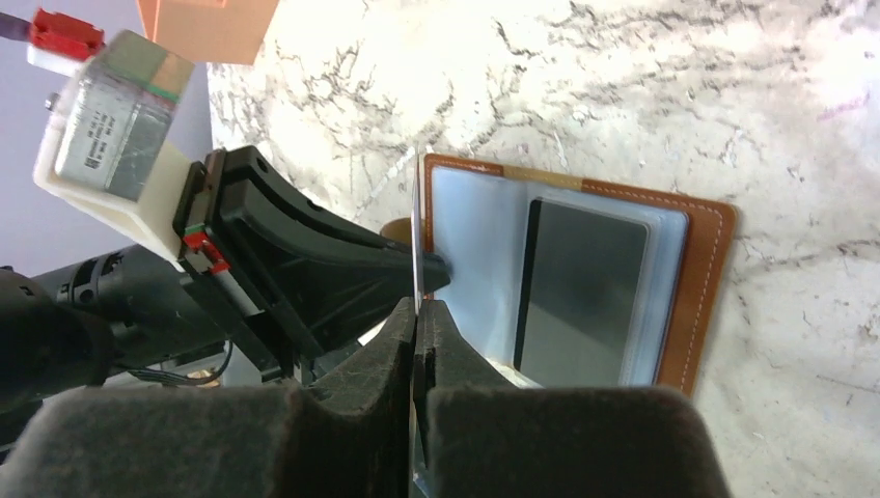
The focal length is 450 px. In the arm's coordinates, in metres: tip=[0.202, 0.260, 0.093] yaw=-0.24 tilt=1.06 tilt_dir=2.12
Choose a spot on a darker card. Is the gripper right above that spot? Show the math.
Darker card: pixel (582, 296)
Spot straight below the gripper: (558, 271)
Error right in the picture: about 0.012 m
Error up in the picture: about -0.008 m
Picture right, in the arm's axes = (cos(yaw), sin(yaw)) = (cos(-0.24), sin(-0.24)) = (0.971, -0.238)
Picture up, in the arm's axes = (-sin(yaw), cos(yaw)) = (0.238, 0.971)
Move = error right * picture right + error up * picture up = 0.012 * (0.971, -0.238) + (-0.008) * (0.238, 0.971) = (0.010, -0.011) m
Target = tip + move = (0.202, 0.260) + (0.010, -0.011) = (0.212, 0.249) m
Distance to move = sqrt(0.010^2 + (-0.011)^2) = 0.015 m
Lined up (within 0.02 m)? 0.015 < 0.02, so yes
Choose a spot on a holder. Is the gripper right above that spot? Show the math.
Holder: pixel (711, 280)
Spot straight below the gripper: (558, 271)
Error right in the picture: about 0.057 m
Error up in the picture: about 0.007 m
Picture right, in the arm's axes = (cos(yaw), sin(yaw)) = (cos(-0.24), sin(-0.24)) = (0.971, -0.238)
Picture up, in the arm's axes = (-sin(yaw), cos(yaw)) = (0.238, 0.971)
Move = error right * picture right + error up * picture up = 0.057 * (0.971, -0.238) + 0.007 * (0.238, 0.971) = (0.057, -0.007) m
Target = tip + move = (0.202, 0.260) + (0.057, -0.007) = (0.259, 0.253) m
Distance to move = sqrt(0.057^2 + (-0.007)^2) = 0.057 m
Lined up (within 0.02 m)? 0.057 >= 0.02, so no
